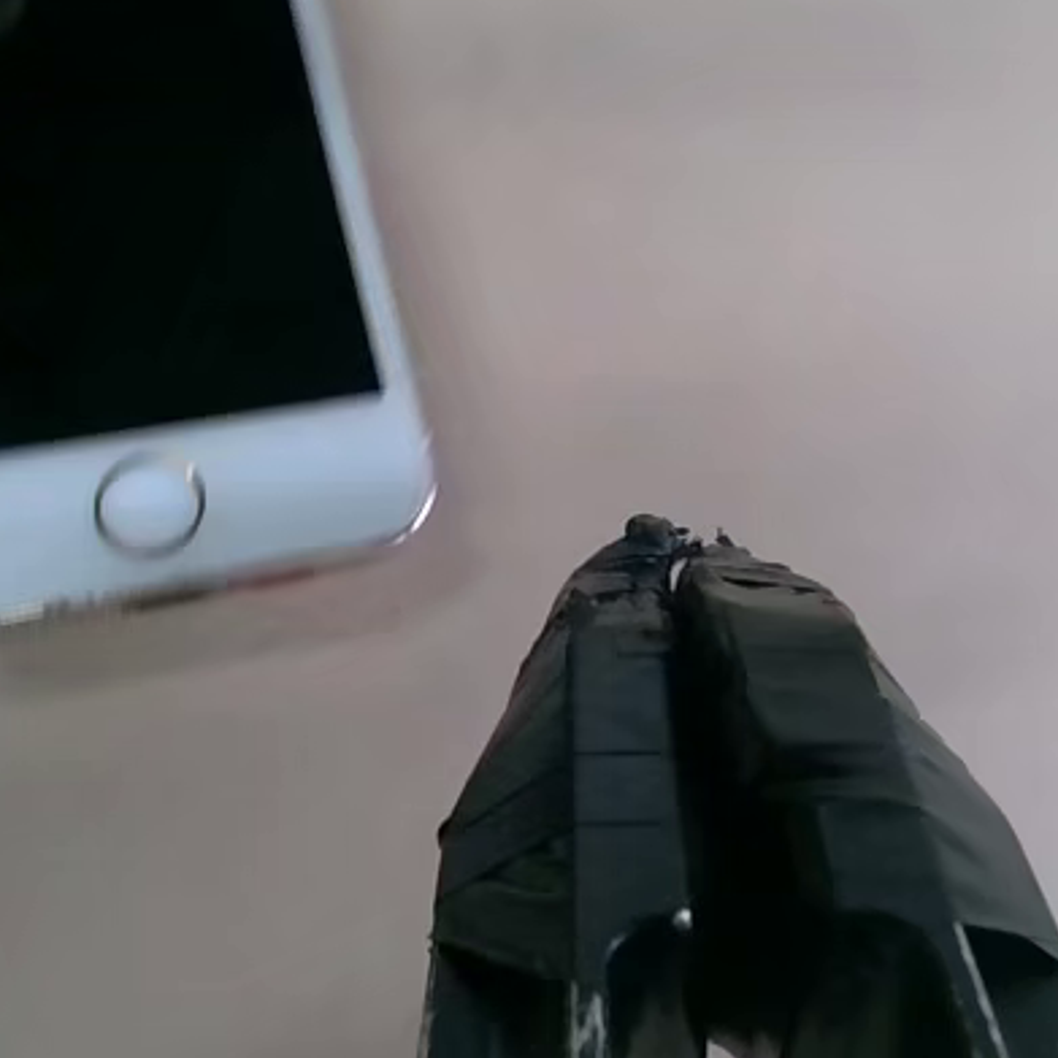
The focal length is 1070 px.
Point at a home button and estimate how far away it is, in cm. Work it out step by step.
Position in the image: (150, 504)
Opposite edges: (96, 506), (204, 506)
Size in pixels = 204 − 96 = 108 px
True size ≈ 1.0 cm
Distance = focal length × true size / size in pixels = 1070 × 1.0 / 108 = 9.9 cm
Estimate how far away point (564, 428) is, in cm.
13.5
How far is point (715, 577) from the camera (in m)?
0.084
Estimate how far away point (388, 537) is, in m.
0.117
